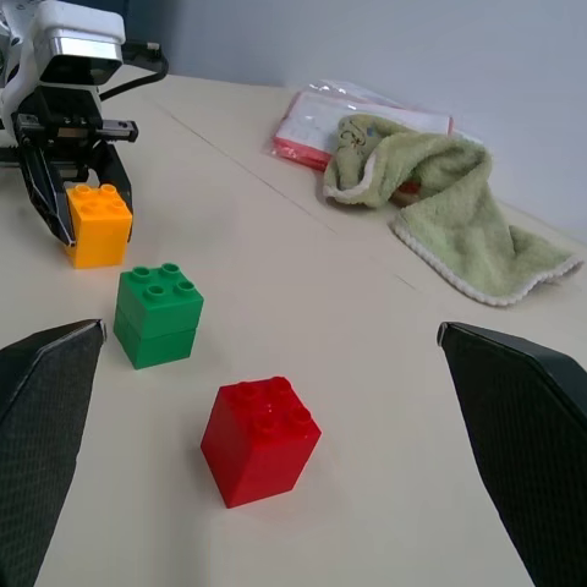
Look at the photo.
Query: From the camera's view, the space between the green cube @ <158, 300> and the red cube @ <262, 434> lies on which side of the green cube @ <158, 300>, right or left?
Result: Right
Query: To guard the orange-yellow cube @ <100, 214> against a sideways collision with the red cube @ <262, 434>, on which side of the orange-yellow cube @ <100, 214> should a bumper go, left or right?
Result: Right
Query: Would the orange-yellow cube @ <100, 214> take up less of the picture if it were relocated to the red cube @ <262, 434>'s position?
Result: No
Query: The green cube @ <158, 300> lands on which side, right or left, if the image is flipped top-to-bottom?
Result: Left
